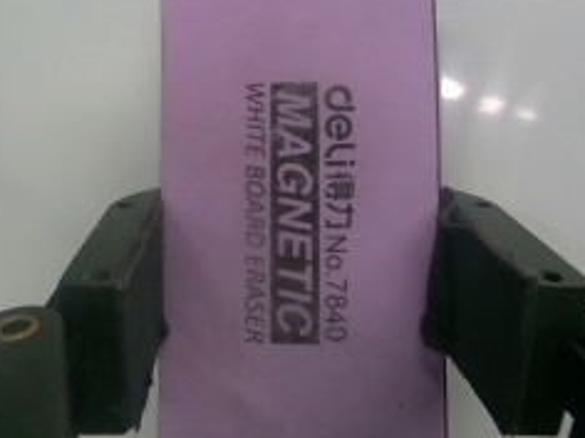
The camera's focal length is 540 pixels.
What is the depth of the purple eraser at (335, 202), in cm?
9.0
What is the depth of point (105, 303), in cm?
6.6
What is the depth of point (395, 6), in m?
0.09
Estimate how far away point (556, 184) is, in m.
0.18
